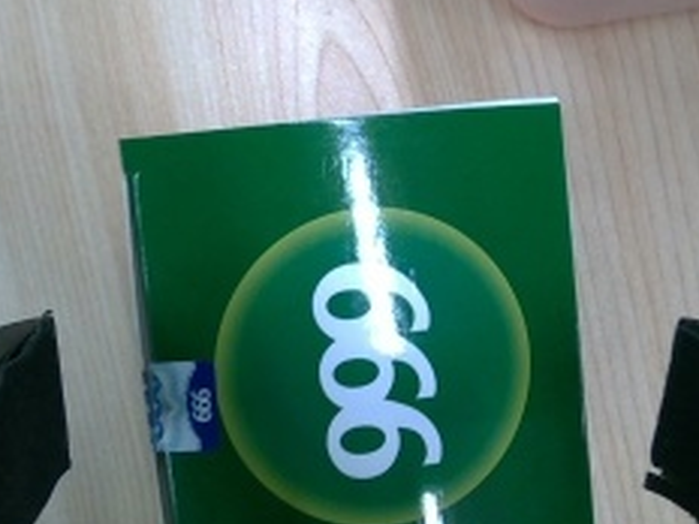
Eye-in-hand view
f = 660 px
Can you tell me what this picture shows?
A green box with large white digits inside a yellow-edged circle lies on a pale wooden surface, with dark gripper fingers at either side.
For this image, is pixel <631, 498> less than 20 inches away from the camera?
Yes.
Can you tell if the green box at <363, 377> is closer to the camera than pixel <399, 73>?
Yes.
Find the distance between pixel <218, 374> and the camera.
4.2 inches.
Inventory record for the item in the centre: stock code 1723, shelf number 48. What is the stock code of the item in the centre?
Stock code 1723
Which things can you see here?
A green box with a small blue and silver seal, a pale wooden surface, two dark gripper fingers and part of a pink object.
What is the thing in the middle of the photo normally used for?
It is normally used for packaging and holding a product.
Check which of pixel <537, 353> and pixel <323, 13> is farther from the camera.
Pixel <323, 13>.
